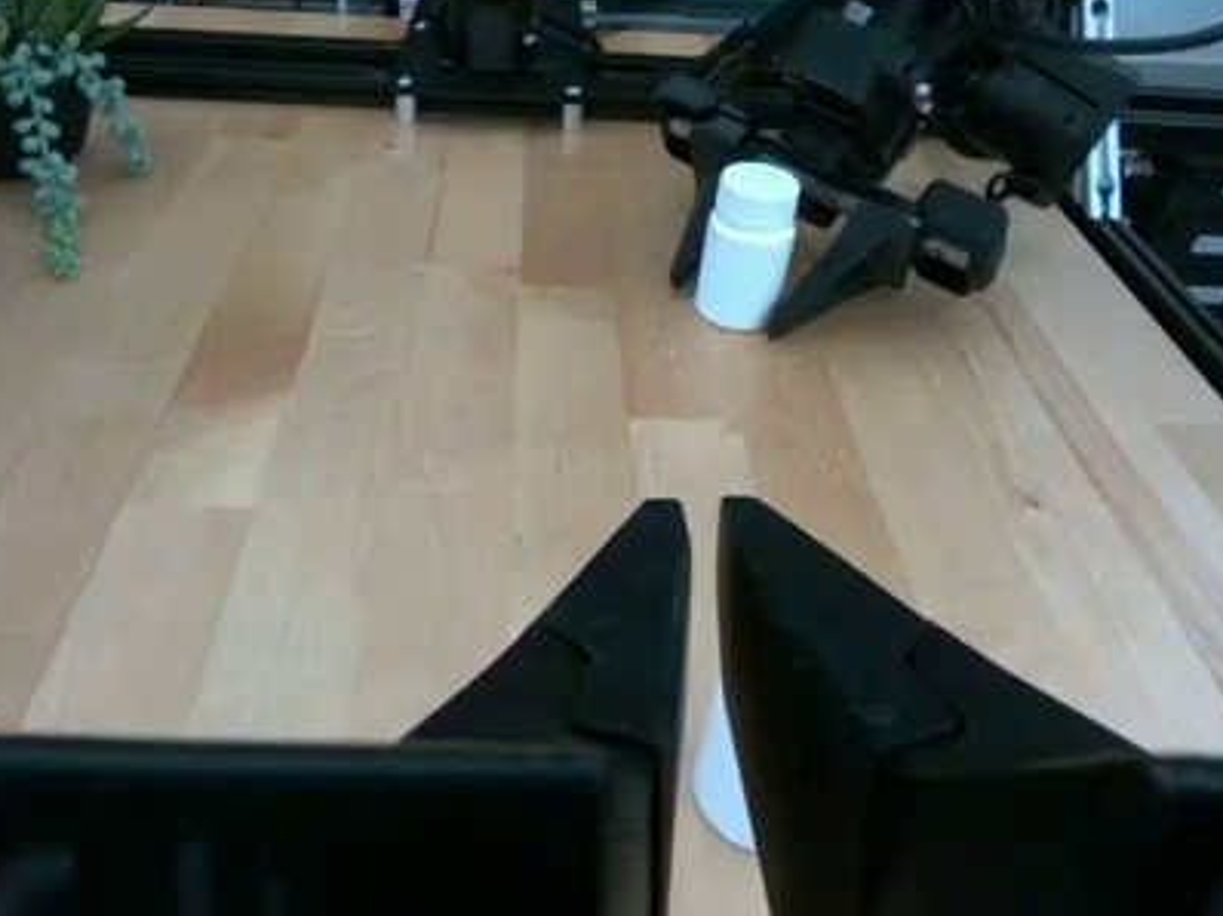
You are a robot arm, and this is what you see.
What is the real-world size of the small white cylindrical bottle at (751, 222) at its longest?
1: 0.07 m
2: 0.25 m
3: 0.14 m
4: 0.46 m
1
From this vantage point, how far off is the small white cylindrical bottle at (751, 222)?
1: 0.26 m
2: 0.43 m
2
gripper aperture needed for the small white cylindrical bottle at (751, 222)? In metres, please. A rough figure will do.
0.04 m.
